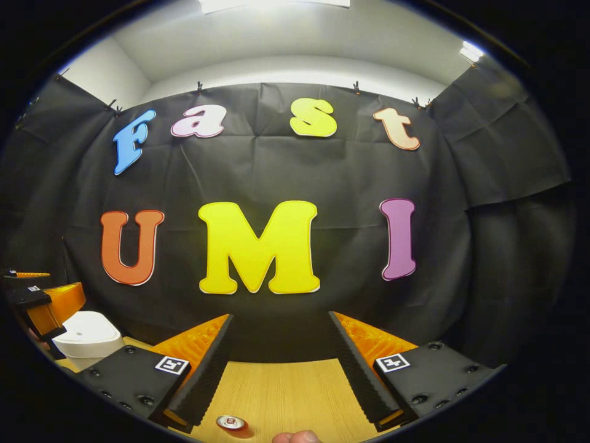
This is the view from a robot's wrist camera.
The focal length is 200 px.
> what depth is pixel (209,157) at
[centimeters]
59.8 cm
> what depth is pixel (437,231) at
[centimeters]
63.6 cm
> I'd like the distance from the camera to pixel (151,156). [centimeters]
55.9 cm
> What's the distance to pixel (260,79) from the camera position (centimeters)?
75.2 cm
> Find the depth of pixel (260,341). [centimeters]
50.6 cm
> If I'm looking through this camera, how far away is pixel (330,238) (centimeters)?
57.4 cm
